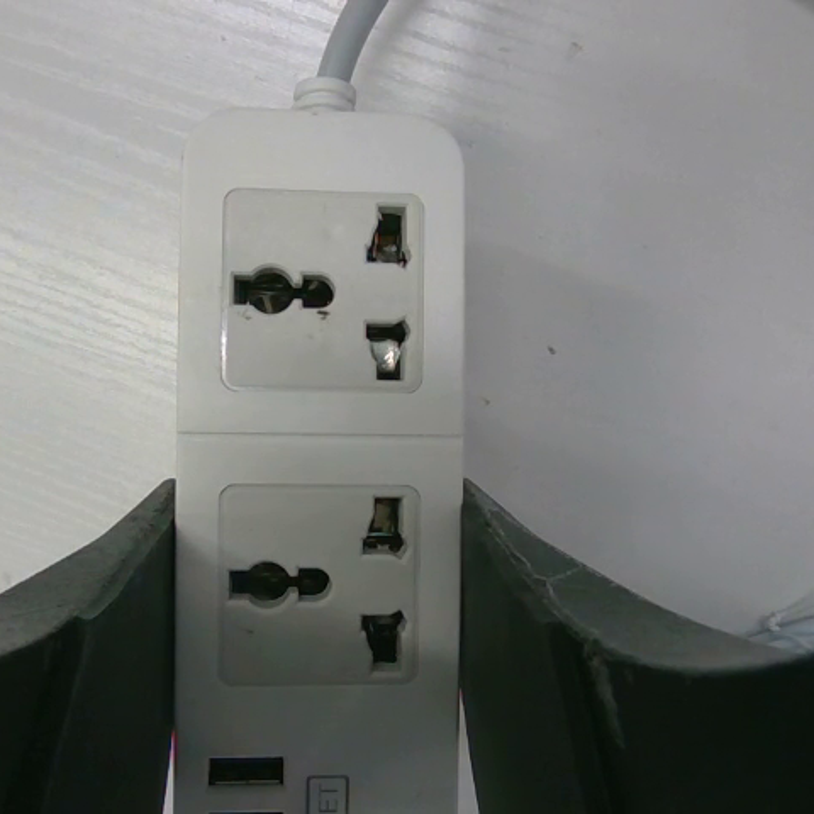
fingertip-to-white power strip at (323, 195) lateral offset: 0.1 centimetres right
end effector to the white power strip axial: 2.4 centimetres
